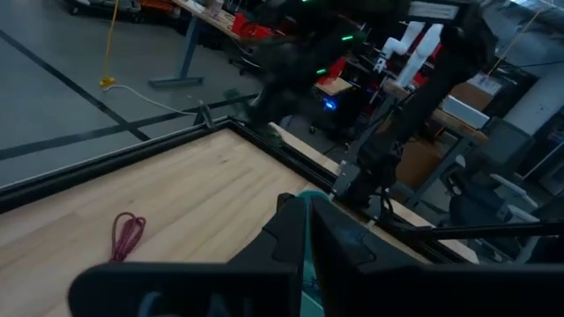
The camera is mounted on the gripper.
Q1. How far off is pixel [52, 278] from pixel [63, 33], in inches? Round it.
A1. Around 129 inches.

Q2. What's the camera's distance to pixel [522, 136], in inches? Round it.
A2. Roughly 103 inches.

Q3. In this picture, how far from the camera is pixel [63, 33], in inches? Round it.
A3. About 104 inches from the camera.

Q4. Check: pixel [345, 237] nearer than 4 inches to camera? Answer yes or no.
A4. Yes

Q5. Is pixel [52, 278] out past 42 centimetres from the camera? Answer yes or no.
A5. No

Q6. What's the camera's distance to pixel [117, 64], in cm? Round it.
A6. 262 centimetres, roughly.

